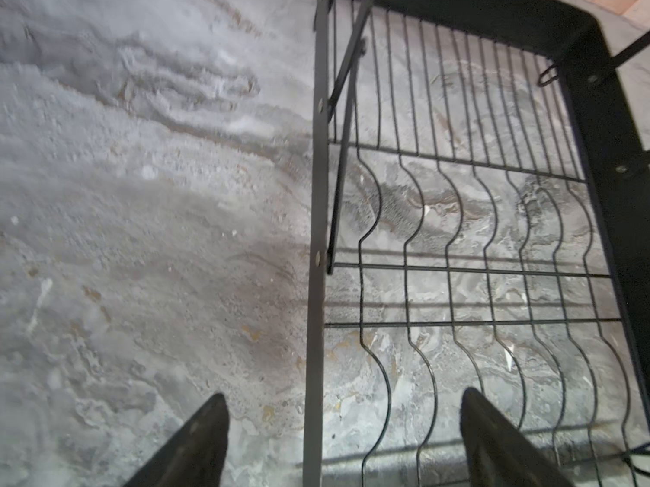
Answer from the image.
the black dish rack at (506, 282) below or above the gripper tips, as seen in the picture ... above
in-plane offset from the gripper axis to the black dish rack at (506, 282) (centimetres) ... right: 14.7 / down: 5.8
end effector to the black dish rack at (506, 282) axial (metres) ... 0.152
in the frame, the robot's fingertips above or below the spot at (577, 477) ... above
